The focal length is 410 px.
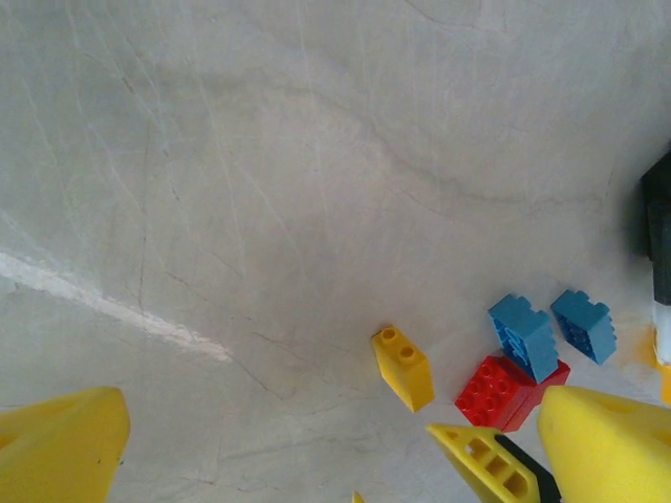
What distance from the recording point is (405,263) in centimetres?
21.9

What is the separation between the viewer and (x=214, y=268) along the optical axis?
0.17m

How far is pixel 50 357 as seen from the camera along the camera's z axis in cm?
15.9

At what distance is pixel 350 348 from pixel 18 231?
0.16 m

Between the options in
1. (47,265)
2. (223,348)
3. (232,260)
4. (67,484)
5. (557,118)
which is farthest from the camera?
(557,118)

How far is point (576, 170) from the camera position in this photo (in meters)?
0.24

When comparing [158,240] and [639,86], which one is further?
[639,86]

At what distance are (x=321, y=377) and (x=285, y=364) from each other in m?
0.03

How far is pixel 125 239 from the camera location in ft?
0.49

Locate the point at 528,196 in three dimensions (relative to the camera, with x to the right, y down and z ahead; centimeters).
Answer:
(11.5, -3.2, 23.6)

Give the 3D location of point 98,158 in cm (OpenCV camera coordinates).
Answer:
(-7.6, -3.1, 13.4)

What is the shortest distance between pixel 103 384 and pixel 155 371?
0.02m

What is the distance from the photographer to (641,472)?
6.4 cm

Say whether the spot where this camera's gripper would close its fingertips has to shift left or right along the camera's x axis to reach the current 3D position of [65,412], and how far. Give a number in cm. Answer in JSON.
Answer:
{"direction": "left", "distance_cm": 5.0}

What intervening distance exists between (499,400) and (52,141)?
29.4 centimetres

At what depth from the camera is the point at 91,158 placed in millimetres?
133

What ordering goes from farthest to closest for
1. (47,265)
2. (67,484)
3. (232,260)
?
(232,260) > (47,265) > (67,484)

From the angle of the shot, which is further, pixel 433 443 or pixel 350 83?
pixel 433 443

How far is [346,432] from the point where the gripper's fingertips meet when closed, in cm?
19.7

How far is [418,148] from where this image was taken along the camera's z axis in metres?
0.19

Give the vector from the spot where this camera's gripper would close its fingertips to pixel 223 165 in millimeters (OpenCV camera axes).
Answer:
(-40, -68, 60)

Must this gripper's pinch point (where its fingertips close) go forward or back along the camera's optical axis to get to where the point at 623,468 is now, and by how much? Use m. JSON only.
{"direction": "back", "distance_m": 0.025}

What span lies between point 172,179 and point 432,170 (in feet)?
0.38

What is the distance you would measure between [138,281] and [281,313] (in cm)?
6.7

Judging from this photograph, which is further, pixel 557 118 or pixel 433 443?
pixel 433 443

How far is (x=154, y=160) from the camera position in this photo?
0.14m

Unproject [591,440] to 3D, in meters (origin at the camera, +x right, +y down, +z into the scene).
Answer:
(0.049, 0.035, 0.076)
